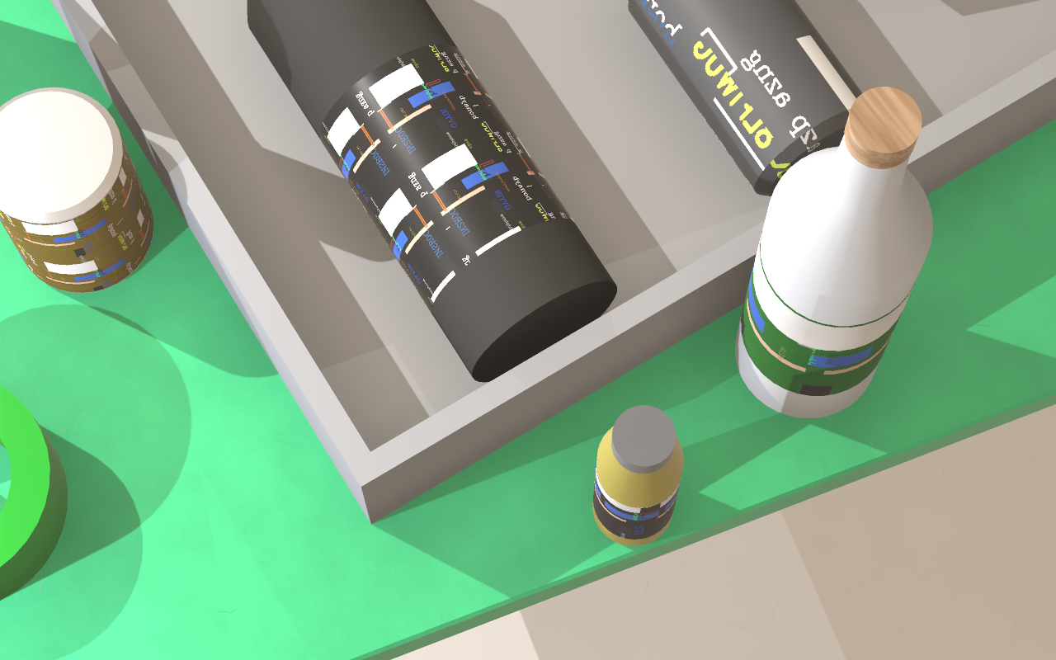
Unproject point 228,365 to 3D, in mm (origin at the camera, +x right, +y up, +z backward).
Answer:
(-160, -19, -1253)

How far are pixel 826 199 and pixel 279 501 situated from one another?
0.358 meters

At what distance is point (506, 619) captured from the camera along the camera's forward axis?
6.792 ft

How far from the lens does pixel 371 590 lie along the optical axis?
3.980 feet

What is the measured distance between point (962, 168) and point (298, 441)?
388 millimetres

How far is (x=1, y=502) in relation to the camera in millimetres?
1229

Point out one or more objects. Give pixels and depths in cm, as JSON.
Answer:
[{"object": "bottle", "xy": [637, 477], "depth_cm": 111.7}]

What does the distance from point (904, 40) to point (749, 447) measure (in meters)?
0.252

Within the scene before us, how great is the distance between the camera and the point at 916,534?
209.4 centimetres

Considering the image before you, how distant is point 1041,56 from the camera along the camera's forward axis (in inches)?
51.45

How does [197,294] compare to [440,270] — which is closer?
[440,270]

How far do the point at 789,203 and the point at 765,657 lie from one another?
1059 mm

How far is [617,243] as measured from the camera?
1.271m

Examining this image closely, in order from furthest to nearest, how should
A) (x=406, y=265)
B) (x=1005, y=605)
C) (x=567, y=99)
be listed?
(x=1005, y=605) → (x=567, y=99) → (x=406, y=265)

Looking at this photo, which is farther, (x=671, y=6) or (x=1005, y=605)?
(x=1005, y=605)

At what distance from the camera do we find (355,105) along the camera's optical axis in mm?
1211

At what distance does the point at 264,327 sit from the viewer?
3.873 feet

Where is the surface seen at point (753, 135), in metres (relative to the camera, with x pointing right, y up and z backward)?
(0.118, 0.101, -1.225)
